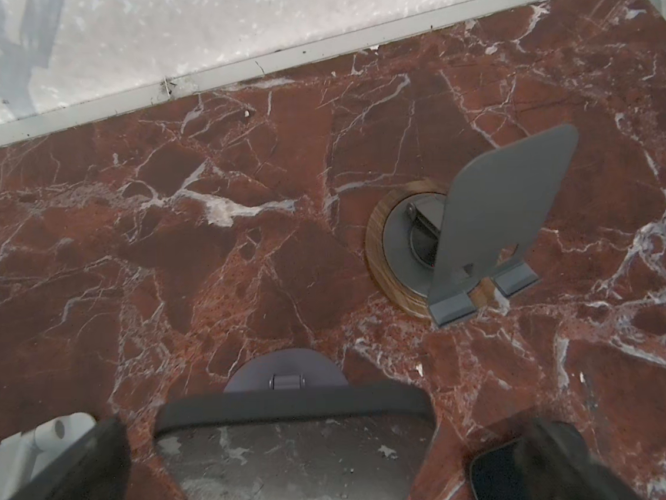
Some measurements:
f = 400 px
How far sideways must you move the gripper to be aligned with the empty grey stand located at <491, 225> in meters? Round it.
0.09 m right

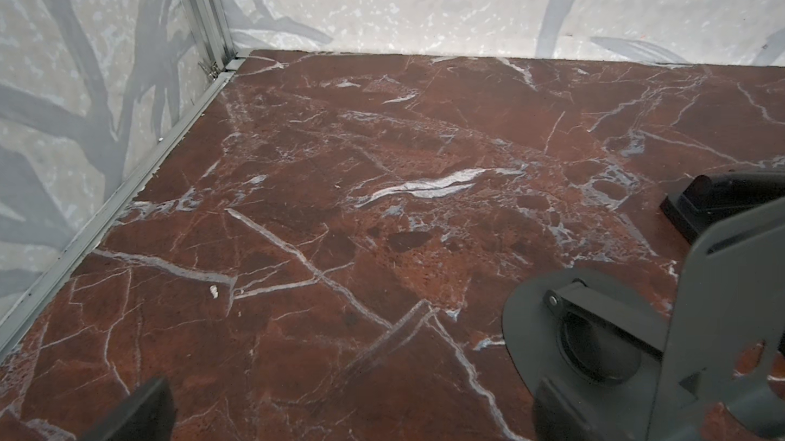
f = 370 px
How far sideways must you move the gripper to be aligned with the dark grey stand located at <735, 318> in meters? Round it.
0.13 m right

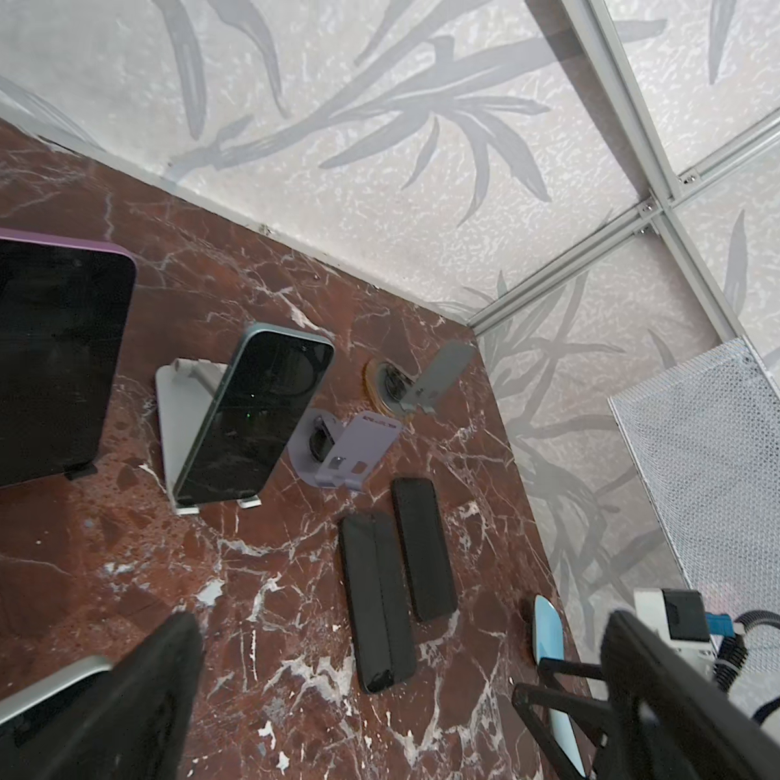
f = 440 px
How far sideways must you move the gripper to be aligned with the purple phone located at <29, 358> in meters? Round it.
0.18 m left

